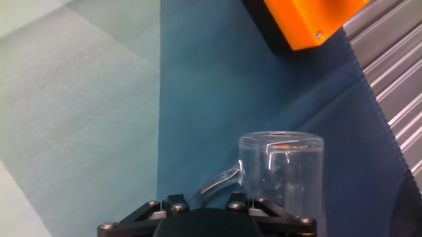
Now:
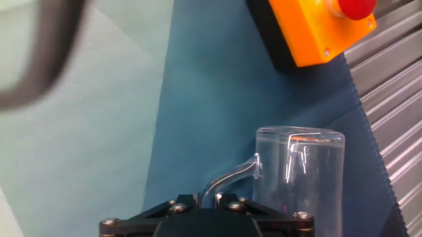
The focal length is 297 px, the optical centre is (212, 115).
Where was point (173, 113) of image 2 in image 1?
[175, 111]
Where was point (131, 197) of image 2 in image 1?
[145, 194]
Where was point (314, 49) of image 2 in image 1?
[306, 33]
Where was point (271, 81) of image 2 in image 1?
[269, 66]
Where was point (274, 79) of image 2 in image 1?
[272, 64]
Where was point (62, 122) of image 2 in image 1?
[71, 134]
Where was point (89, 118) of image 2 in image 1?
[96, 127]
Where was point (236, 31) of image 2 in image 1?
[228, 21]
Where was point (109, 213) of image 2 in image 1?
[127, 211]
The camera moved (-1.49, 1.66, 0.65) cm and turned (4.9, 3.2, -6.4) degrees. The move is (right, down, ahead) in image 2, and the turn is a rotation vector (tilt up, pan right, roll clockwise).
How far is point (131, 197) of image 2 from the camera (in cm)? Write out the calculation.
In image 1: (145, 194)
Lens distortion: small
With the camera's turn undone = (145, 194) rotated by (-4.9, -3.2, 6.4) degrees = (115, 214)
Disparity in y = 214 - 197 = 17 px
Pixels from centre = 214 - 115 = 99 px
Depth = (focal length · move down - pixels from centre · move ahead) / disparity = (297 · 1.66 - 99 · 0.65) / 17 = (493.02 - 64.35) / 17 = 428.67 / 17 = 25.2 cm
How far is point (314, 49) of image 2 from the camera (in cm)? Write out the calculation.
In image 1: (306, 33)
Lens distortion: small
With the camera's turn undone = (306, 33) rotated by (-4.9, -3.2, 6.4) degrees = (293, 70)
Disparity in x = 293 - 314 = -21 px
Pixels from centre = 293 - 212 = 81 px
Depth = (focal length · move right - pixels from centre · move ahead) / disparity = (297 · (-1.49) - 81 · 0.65) / (-21) = (-442.53 - 52.65) / (-21) = -495.18 / (-21) = 23.6 cm
